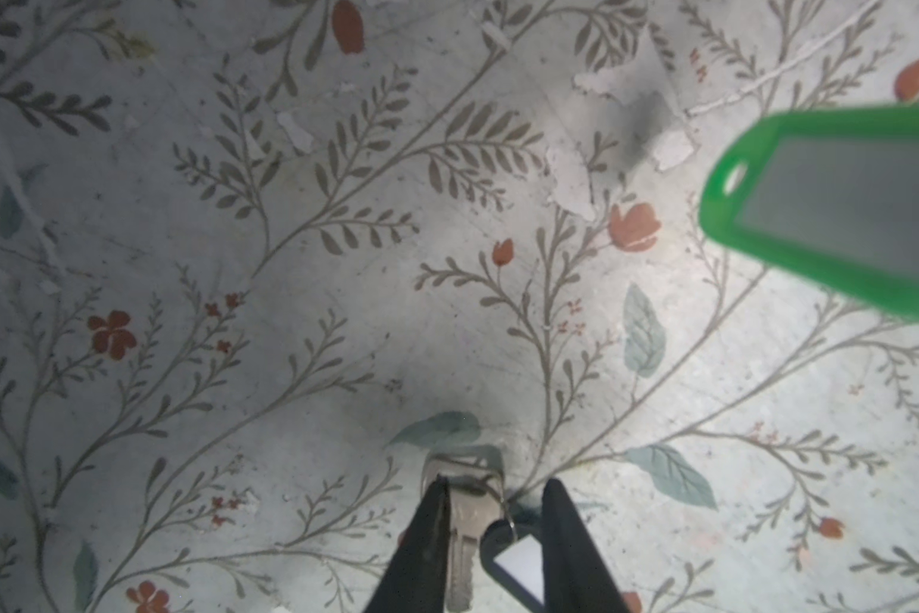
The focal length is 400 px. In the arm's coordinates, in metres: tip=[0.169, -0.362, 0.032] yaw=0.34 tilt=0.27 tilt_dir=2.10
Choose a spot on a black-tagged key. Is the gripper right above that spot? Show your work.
Black-tagged key: at (464, 541)
Where the gripper would land: (492, 450)
Gap right in the image ≈ -0.007 m
Gap up in the image ≈ -0.020 m
Image right, in the arm's axes = (cos(yaw), sin(yaw)) = (cos(0.34), sin(0.34)) = (0.943, 0.333)
Image up, in the arm's axes = (-sin(yaw), cos(yaw)) = (-0.333, 0.943)
Move = gap right * image right + gap up * image up = -0.007 * (0.943, 0.333) + (-0.020) * (-0.333, 0.943) = (0.000, -0.021) m
Goal = tip + move = (0.169, -0.362) + (0.000, -0.021) = (0.169, -0.383) m
Length of the move = sqrt(0.000^2 + (-0.021)^2) = 0.021 m
Lined up (within 0.02 m)? 0.021 >= 0.02, so no
